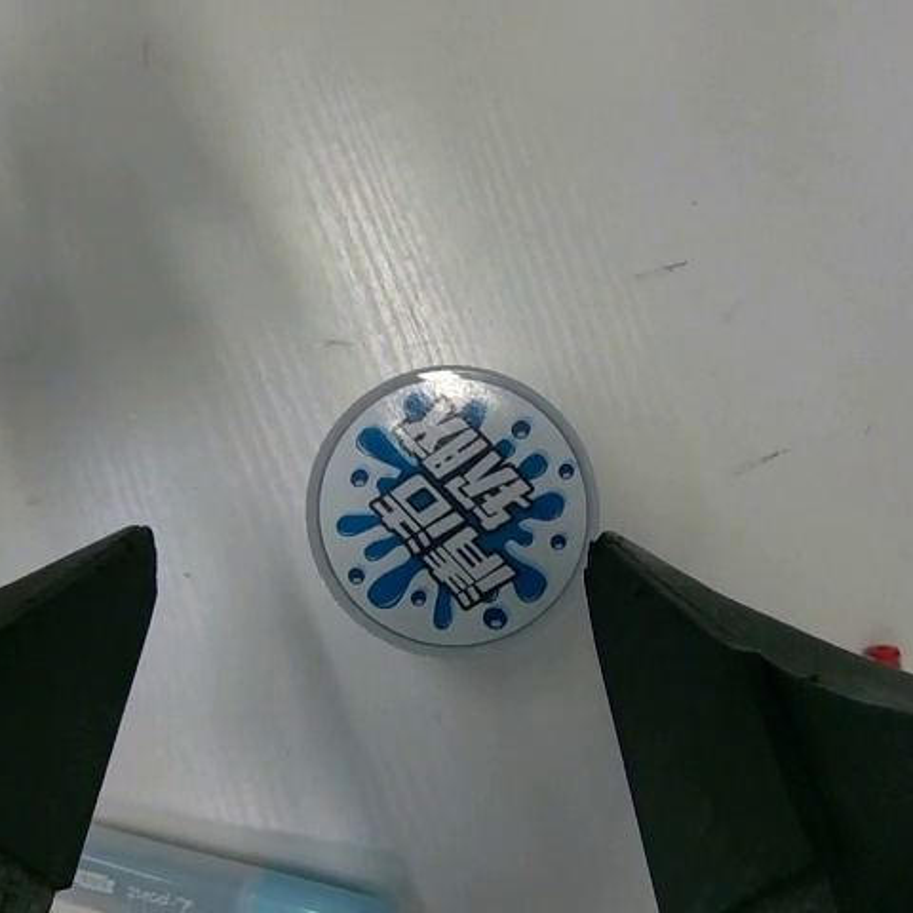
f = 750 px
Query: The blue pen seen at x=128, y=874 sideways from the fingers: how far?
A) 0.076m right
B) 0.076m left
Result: B) 0.076m left
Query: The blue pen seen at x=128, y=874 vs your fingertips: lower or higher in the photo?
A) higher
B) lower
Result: B) lower
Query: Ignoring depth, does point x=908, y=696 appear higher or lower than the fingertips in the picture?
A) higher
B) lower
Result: B) lower
